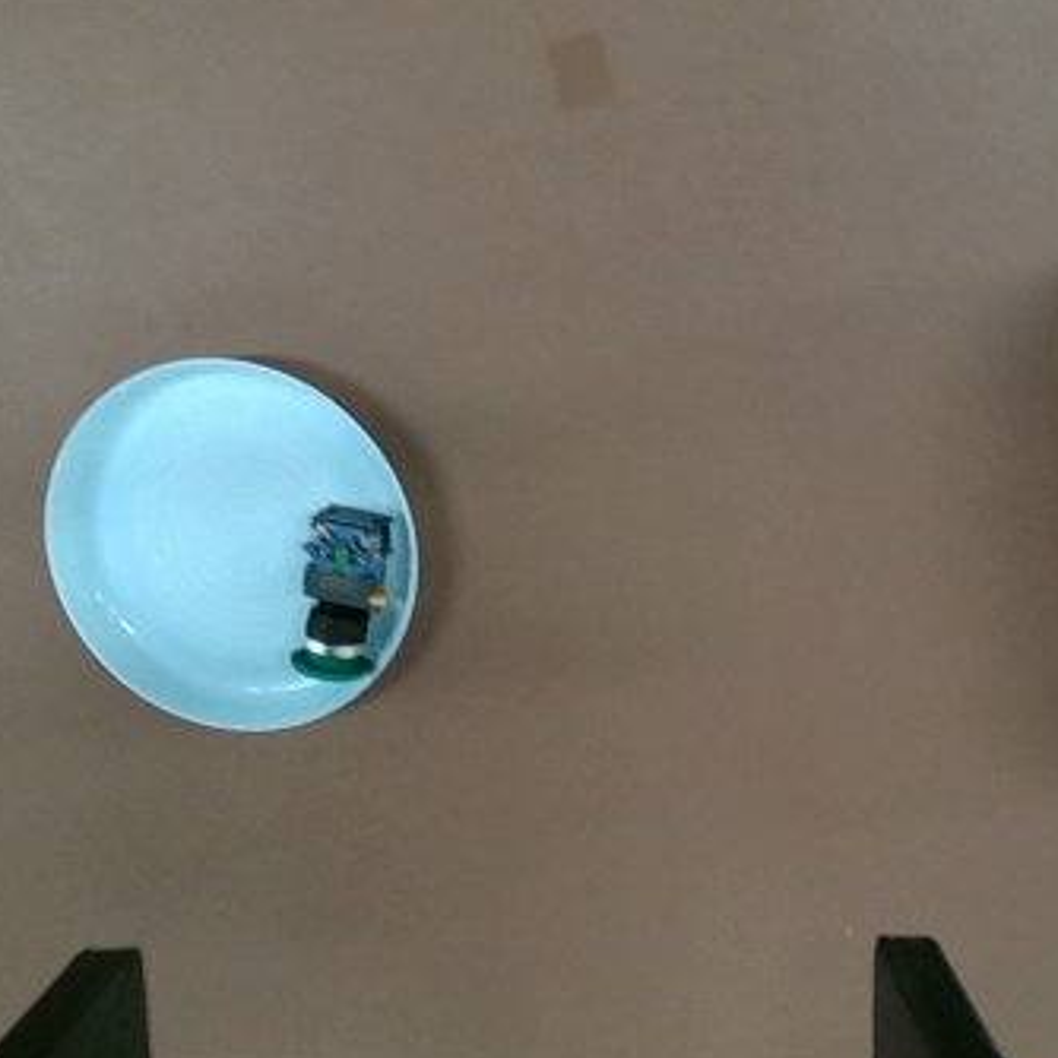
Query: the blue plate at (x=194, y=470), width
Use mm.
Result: 182 mm
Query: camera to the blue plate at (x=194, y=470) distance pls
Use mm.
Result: 593 mm
